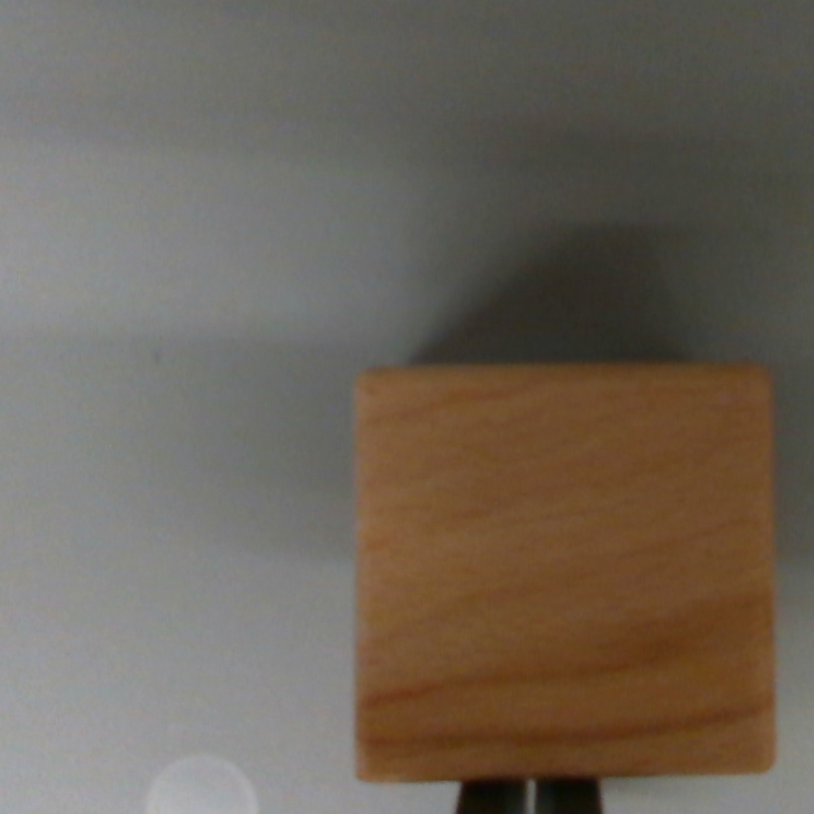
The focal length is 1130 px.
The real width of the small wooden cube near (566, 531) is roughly 4.2 cm.
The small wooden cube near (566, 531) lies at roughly 11.6 cm from the camera.
